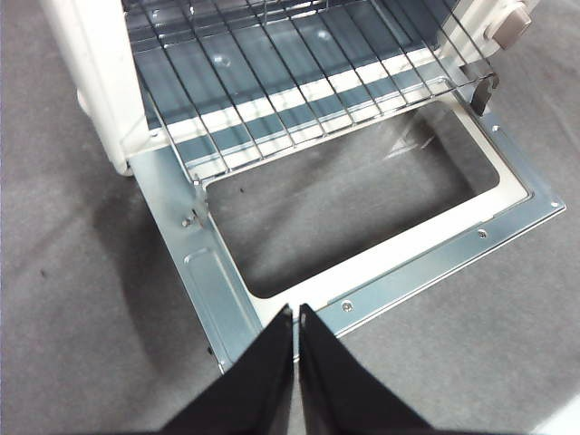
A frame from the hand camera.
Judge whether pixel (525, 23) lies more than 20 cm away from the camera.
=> yes
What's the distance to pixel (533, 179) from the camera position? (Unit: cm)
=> Looks like 32.2 cm.
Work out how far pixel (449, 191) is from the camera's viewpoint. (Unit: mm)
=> The depth is 366 mm.
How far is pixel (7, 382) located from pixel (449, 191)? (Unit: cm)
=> It's about 35.2 cm.
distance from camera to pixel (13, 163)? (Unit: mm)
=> Estimated at 298 mm.
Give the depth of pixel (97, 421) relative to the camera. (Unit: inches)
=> I'd estimate 9.7 in.
